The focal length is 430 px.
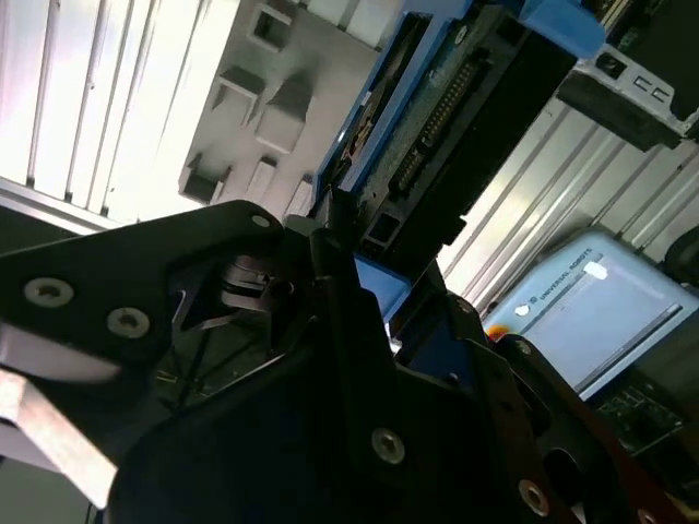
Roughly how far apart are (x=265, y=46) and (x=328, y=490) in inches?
14.84

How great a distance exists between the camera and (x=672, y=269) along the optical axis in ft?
1.77

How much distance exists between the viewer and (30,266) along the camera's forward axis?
7.0 cm

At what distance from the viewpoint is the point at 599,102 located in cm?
29.1

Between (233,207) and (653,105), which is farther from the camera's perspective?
(653,105)

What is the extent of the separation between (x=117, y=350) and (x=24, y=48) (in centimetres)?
48.3

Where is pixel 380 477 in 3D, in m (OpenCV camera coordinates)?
(0.005, 0.031, 0.061)

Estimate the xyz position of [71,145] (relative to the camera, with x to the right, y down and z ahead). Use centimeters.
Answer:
(-29.2, -11.9, 45.2)

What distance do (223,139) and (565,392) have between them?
1.351 feet

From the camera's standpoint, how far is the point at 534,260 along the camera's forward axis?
0.53 m

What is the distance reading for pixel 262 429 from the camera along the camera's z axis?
6.7 cm

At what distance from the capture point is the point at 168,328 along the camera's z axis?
0.07 meters

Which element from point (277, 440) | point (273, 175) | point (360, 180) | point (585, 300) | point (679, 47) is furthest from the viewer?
point (585, 300)

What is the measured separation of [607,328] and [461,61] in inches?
22.06

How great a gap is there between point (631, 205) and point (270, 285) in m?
0.53

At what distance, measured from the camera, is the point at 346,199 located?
0.15 m

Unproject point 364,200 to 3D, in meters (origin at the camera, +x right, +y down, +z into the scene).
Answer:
(0.005, -0.019, 0.141)

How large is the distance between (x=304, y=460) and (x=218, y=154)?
429 mm

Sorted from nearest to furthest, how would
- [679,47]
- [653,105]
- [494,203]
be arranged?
[653,105] → [679,47] → [494,203]

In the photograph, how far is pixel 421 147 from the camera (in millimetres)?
117

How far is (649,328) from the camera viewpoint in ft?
1.83

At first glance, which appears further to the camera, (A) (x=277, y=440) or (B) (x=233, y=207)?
(B) (x=233, y=207)

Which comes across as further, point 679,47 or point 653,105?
point 679,47
